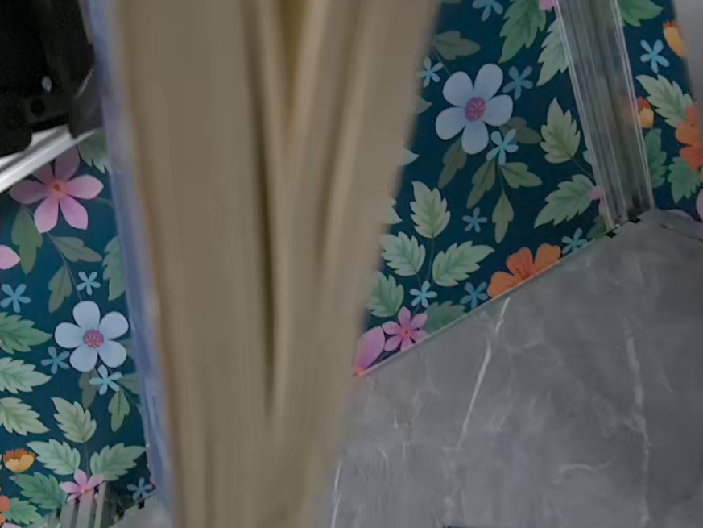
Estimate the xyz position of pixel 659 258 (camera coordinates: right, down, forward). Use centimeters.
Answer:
(29.2, -0.2, 63.2)

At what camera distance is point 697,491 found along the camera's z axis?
42.8cm

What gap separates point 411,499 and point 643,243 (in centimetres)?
36.1

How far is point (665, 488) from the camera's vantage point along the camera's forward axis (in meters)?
0.44

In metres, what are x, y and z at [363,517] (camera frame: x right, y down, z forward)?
(0.008, 0.212, 0.495)

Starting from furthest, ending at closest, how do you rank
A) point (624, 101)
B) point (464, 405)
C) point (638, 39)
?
1. point (624, 101)
2. point (638, 39)
3. point (464, 405)

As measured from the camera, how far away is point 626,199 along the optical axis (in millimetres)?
743

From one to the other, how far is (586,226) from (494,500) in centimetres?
40.8

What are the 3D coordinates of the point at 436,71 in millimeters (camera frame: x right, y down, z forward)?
(83, -193, 638)

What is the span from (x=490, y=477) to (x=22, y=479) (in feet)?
1.84

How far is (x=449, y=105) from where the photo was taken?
0.66 metres

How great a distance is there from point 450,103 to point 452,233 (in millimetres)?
144

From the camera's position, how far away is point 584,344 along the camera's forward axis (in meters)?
0.57

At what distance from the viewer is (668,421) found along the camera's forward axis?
1.571ft

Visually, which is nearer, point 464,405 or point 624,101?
point 464,405

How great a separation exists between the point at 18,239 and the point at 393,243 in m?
0.44

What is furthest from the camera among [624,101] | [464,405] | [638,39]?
[624,101]

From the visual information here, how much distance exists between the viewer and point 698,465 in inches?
17.43

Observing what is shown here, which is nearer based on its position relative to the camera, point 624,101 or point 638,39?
point 638,39

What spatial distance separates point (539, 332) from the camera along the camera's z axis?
60.6cm

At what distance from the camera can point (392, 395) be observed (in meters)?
0.61

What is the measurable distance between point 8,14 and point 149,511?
56.8cm
